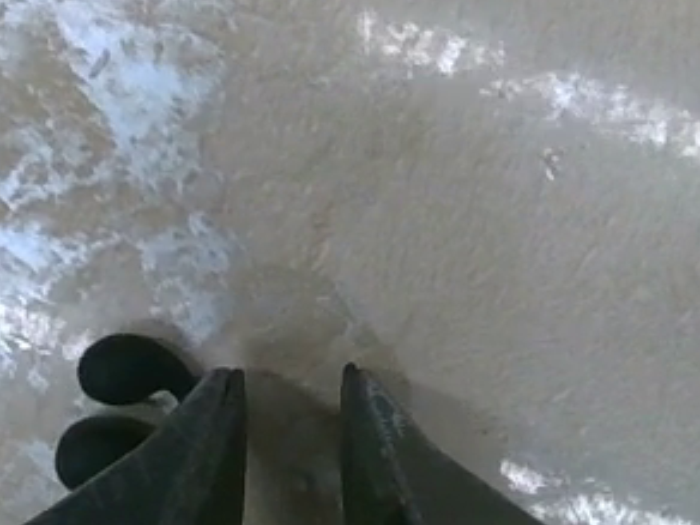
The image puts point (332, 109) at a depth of 147mm.
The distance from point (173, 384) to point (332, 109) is 51mm.
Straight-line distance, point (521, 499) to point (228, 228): 64mm.
